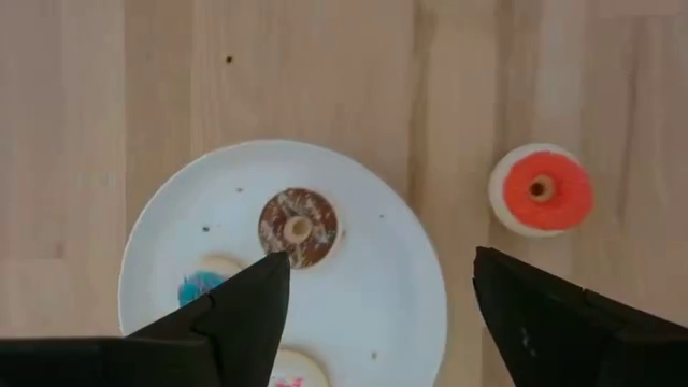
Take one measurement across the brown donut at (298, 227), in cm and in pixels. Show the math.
Physical size ~ 4.4 cm
Edges: (265, 207), (332, 246)
Apparent size = sqrt((332 - 265)**2 + (246 - 207)**2) = 78 px
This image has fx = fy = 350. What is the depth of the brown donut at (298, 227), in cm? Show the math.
Depth = focal length * physical size / apparent size = 350 * 4.4 / 78 = 19.7 cm
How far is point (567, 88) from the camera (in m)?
0.191
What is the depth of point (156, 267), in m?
0.217
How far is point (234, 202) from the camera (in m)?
0.216
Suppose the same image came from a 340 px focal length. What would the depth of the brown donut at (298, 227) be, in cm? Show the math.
Depth = focal length * physical size / apparent size = 340 * 4.4 / 78 = 19.2 cm
